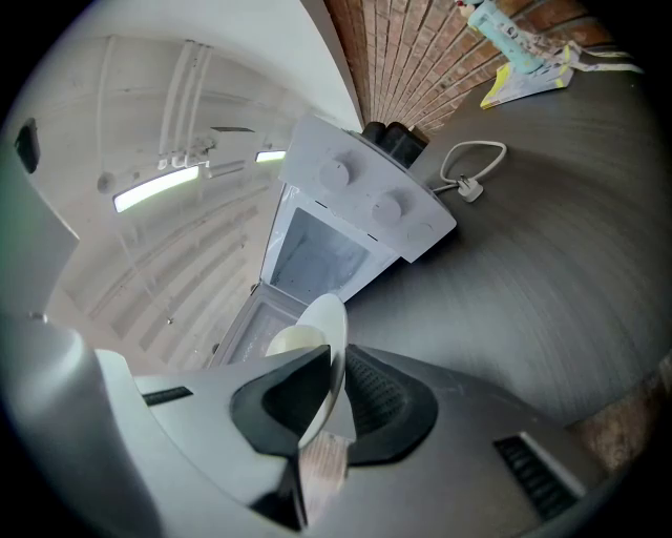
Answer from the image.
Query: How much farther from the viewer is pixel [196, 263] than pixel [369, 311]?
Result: about 299.0 centimeters
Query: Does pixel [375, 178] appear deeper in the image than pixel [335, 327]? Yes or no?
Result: yes
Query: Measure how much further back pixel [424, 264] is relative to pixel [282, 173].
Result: about 4.8 centimeters
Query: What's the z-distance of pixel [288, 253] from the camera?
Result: about 53.0 centimeters
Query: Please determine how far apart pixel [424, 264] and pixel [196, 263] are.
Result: about 491.4 centimeters
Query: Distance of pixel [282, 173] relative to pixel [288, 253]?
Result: about 36.0 centimeters
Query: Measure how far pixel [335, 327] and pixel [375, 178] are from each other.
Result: about 17.2 centimeters
